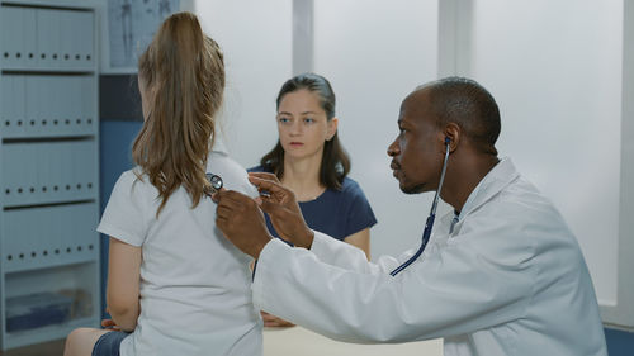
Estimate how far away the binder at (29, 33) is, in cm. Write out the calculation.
Edges: (27, 8), (29, 66)
Real size ≈ 26.2 cm
Size in the image = √((29 - 27)² + (66 - 8)²) = 58 px
Focal length ≈ 760 px
Depth = focal length · real size / size in the image = 760 · 26.2 / 58 = 343.3 cm
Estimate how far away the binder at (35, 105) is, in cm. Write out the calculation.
Edges: (33, 77), (33, 130)
Real size ≈ 24.5 cm
Size in the image = 130 - 77 = 53 px
Depth = focal length · real size / size in the image = 760 · 24.5 / 53 = 351.3 cm
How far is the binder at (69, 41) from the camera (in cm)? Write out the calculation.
Edges: (68, 9), (68, 67)
Real size ≈ 27.0 cm
Size in the image = 67 - 9 = 58 px
Depth = focal length · real size / size in the image = 760 · 27.0 / 58 = 353.8 cm
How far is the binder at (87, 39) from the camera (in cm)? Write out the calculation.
Edges: (86, 12), (87, 66)
Real size ≈ 25.9 cm
Size in the image = √((87 - 86)² + (66 - 12)²) = 54 px
Depth = focal length · real size / size in the image = 760 · 25.9 / 54 = 364.5 cm
